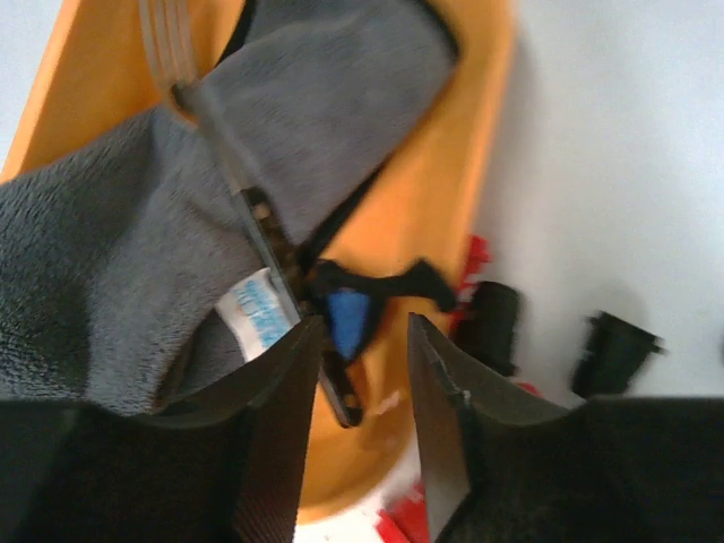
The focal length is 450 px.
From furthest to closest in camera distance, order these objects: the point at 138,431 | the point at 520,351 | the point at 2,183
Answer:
the point at 520,351
the point at 2,183
the point at 138,431

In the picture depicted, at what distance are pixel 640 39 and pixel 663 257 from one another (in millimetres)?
124

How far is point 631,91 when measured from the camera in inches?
9.70

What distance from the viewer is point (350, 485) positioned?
0.533 ft

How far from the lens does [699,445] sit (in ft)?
0.10

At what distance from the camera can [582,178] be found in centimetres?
24.0

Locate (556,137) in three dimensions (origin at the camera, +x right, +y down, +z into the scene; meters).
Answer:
(0.104, -0.075, 0.241)

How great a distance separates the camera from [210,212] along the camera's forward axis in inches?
7.33

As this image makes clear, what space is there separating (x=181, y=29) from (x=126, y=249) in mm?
119

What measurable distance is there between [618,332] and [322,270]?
14.2cm

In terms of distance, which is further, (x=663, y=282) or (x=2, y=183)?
(x=663, y=282)

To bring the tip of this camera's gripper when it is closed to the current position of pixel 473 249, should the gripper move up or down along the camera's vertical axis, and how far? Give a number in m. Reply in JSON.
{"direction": "up", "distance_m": 0.029}

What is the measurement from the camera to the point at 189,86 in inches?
7.83

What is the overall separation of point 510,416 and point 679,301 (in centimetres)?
23.1

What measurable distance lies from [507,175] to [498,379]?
0.17 meters

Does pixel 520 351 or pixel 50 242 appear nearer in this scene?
pixel 50 242

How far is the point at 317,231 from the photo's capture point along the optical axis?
214 mm

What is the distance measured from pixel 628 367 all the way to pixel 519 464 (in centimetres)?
19.1

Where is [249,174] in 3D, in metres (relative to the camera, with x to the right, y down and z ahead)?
(-0.051, -0.044, 0.195)

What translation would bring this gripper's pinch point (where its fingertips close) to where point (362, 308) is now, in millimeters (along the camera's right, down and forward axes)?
(4, -3, 50)

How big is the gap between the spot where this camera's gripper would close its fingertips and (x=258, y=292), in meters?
0.06

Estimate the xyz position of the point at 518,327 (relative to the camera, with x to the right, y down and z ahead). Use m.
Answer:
(0.080, 0.028, 0.232)

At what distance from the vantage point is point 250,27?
212mm

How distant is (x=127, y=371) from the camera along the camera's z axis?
0.491 ft

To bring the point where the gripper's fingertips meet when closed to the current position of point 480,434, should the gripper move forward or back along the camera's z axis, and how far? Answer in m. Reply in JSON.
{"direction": "back", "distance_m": 0.094}

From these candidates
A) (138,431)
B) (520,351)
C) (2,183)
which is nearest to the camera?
(138,431)

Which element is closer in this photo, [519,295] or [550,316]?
[519,295]
